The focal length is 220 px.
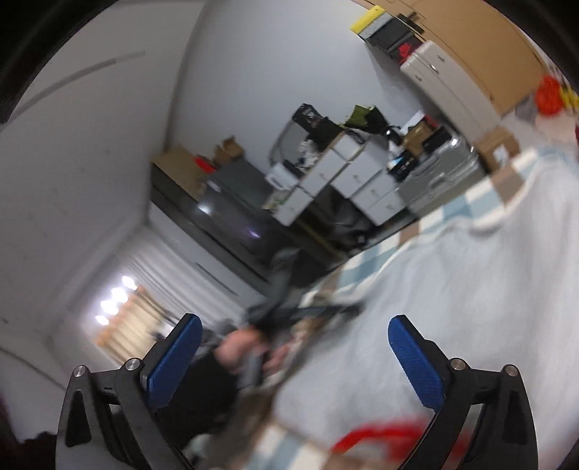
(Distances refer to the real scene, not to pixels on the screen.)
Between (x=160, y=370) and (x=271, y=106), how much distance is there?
1.991 m

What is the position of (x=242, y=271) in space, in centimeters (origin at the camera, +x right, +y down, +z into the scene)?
(-66.0, 28.9, 271.2)

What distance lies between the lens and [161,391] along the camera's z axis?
6.0 cm

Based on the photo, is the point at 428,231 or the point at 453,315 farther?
the point at 428,231

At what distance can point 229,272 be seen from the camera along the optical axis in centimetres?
283.4

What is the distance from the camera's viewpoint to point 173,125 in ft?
6.774

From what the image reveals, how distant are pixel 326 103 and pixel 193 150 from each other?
5.454 feet

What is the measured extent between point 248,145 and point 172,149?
3.762ft

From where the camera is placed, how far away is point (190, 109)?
1.855 m

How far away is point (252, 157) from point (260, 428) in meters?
2.154

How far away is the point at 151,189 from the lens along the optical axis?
2.377 metres

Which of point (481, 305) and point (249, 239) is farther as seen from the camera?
point (249, 239)

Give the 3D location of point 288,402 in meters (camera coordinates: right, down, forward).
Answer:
(-0.012, 0.254, 0.303)

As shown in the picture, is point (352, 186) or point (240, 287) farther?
point (240, 287)

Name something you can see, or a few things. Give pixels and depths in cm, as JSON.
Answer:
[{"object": "sweatshirt", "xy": [452, 289], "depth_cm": 19.6}]

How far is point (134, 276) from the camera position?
103.60 inches

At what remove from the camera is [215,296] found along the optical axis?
3.198 m

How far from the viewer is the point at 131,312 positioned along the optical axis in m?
3.175
